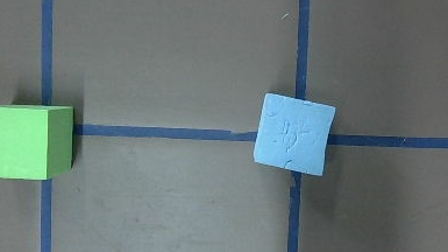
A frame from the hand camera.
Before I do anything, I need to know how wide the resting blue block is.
60 mm.

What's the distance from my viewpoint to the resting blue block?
460 mm.

